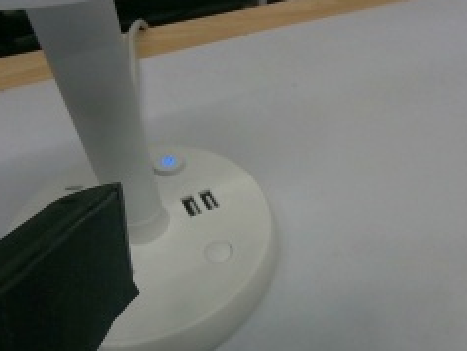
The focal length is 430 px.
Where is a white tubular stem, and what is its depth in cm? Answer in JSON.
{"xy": [76, 28], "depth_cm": 12.0}
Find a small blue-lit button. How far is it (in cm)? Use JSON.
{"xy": [169, 163], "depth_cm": 21.7}
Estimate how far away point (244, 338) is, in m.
0.187
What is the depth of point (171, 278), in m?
0.172
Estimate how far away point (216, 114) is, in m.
0.304
